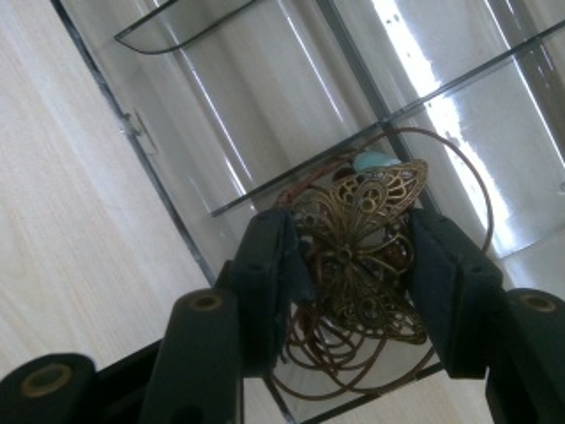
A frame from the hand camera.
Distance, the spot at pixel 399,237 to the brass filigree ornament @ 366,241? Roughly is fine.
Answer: 8 millimeters
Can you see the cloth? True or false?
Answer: false
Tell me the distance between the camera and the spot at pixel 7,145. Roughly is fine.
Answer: 156 millimeters
